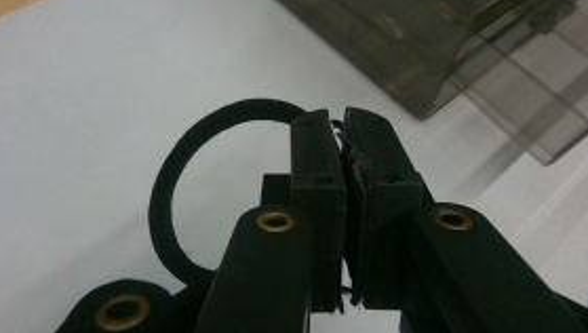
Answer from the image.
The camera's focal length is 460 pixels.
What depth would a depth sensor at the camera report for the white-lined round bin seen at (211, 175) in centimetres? Not in view
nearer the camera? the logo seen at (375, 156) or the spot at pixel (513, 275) Can't see any logo
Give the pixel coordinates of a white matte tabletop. (5, 157)
